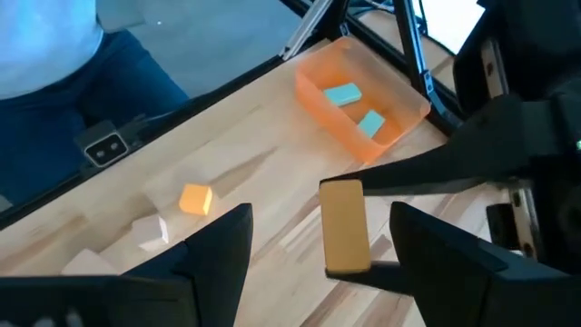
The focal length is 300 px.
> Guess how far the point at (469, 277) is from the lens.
It's 6.3 cm away.
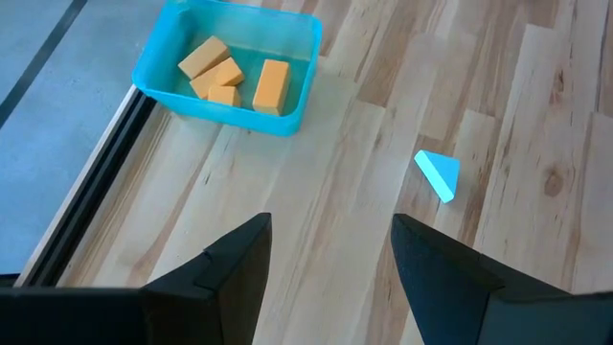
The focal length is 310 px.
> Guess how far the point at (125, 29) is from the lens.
It's 148.4 cm away.
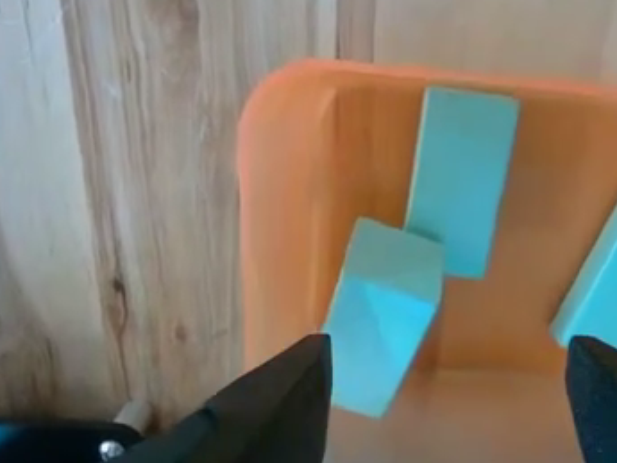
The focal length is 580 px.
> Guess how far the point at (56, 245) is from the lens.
It's 23.4 cm away.
